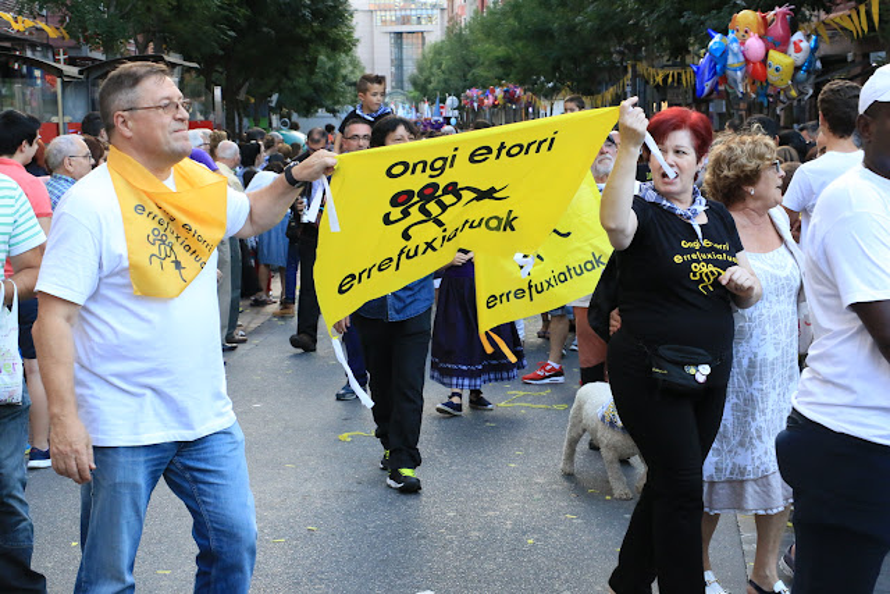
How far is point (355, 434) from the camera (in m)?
7.340
